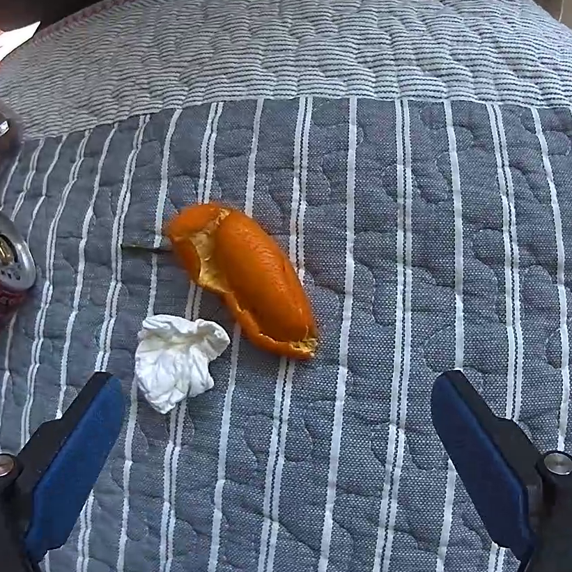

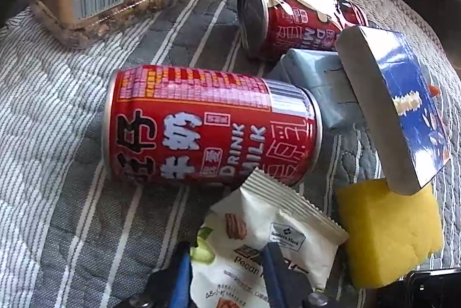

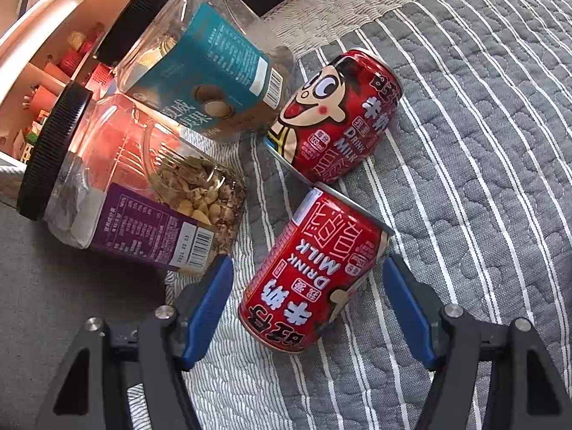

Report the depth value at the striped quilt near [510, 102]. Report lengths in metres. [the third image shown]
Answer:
Approximately 0.131 m
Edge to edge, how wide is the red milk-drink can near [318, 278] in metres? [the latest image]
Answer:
Approximately 0.046 m
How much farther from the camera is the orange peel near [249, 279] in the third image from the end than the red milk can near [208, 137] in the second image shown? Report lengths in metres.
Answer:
0.064 m
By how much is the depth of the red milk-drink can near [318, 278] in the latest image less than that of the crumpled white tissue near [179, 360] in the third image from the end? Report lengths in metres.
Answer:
0.039 m
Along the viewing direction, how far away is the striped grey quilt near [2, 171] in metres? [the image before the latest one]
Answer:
Approximately 0.103 m
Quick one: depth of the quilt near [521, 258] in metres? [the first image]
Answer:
Approximately 0.145 m
